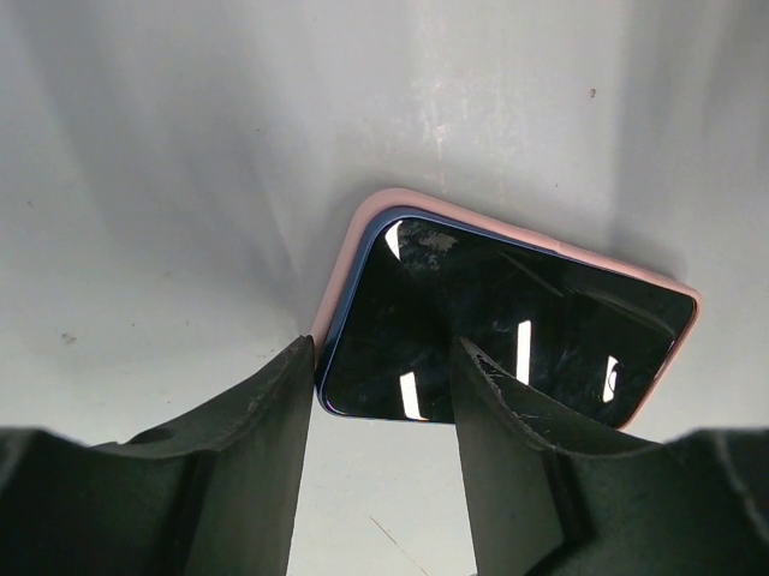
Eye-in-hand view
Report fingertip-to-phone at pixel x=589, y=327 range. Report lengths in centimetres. The phone at pixel x=589, y=327 lies roughly 8.3 centimeters from the fingertips.
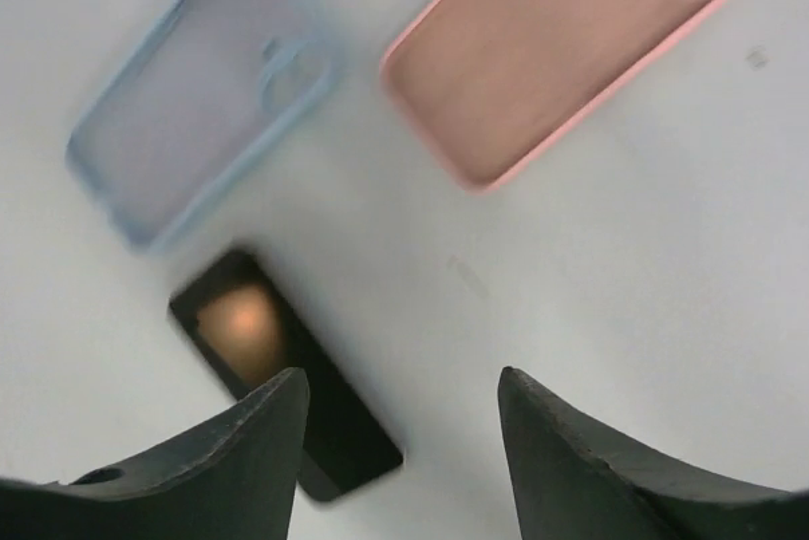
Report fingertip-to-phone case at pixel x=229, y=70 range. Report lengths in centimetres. The phone case at pixel x=229, y=70 lies roughly 20.4 centimeters from the fingertips.
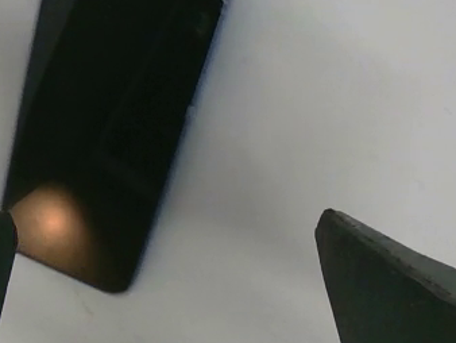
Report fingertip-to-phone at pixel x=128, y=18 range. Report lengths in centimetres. The phone at pixel x=128, y=18 lies roughly 8.8 centimeters from the fingertips.
